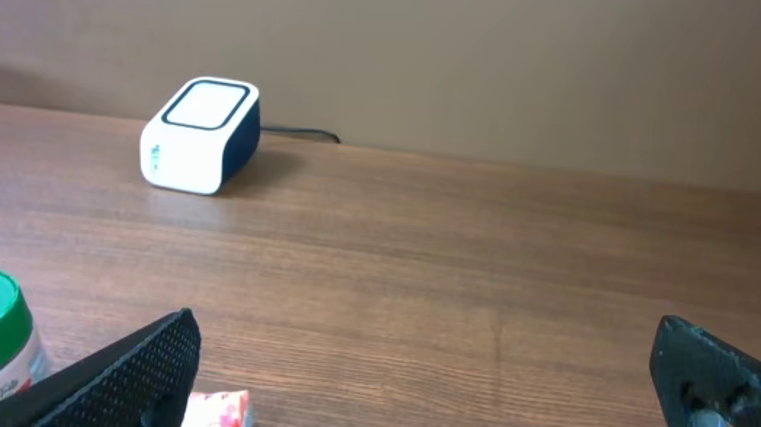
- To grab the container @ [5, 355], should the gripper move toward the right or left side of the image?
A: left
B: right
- A
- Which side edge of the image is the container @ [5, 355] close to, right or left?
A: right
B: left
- B
